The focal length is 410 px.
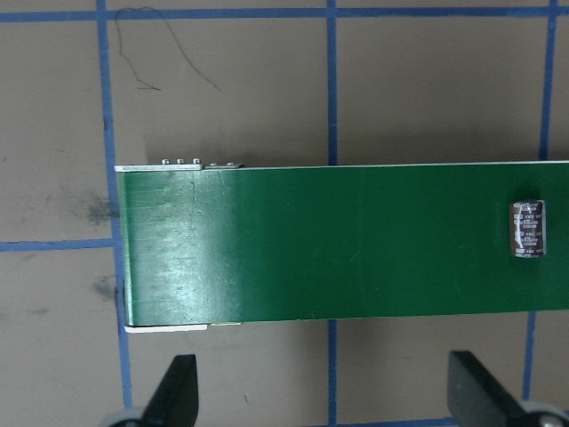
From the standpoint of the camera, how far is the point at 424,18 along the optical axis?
0.44 metres

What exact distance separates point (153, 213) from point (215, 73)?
166 millimetres

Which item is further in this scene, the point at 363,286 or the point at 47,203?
the point at 47,203

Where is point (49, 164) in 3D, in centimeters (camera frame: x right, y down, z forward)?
(-26.2, -5.3, 45.0)

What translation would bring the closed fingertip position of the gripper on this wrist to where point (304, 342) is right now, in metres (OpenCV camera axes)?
(0.007, 0.094, 0.323)

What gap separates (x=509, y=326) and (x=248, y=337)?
0.31m

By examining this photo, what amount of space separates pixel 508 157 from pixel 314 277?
262 millimetres

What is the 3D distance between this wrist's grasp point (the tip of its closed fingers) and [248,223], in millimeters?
244

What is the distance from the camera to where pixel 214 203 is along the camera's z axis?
1.282ft

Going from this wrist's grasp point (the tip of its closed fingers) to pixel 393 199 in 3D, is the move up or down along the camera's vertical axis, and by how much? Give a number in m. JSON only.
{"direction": "up", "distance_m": 0.071}

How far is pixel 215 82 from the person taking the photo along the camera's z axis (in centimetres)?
44.3

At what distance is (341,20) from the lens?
1.437 ft

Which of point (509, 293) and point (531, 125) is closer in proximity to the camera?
point (509, 293)

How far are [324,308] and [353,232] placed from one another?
0.08m

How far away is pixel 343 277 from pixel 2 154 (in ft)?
1.28

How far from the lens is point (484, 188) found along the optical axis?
0.40 m

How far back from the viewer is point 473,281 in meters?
0.41

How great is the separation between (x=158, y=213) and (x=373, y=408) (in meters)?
0.34

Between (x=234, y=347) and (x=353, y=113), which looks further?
(x=234, y=347)

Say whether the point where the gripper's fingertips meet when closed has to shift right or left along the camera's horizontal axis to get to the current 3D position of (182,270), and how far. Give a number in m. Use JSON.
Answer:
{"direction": "left", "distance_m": 0.114}

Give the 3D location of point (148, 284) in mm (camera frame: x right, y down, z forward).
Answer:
(-135, 69, 398)

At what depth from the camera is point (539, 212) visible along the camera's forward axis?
396mm

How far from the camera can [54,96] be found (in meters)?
0.44

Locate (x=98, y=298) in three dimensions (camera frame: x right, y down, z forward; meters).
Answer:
(-0.218, 0.098, 0.471)

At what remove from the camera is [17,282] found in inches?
18.35
